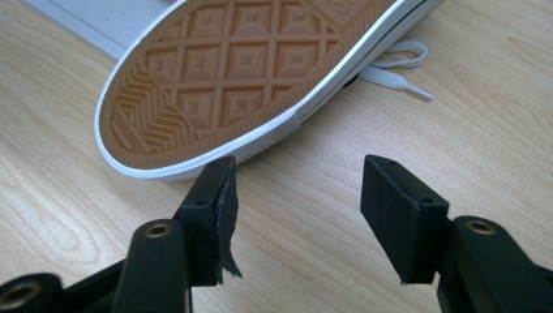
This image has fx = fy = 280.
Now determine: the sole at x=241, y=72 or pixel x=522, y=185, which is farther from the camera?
Pixel x=522, y=185.
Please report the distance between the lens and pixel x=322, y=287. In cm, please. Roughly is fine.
Approx. 16 centimeters.
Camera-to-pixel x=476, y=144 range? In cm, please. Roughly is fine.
Approx. 19 centimeters.
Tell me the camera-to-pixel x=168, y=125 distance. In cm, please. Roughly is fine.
Approx. 14 centimeters.
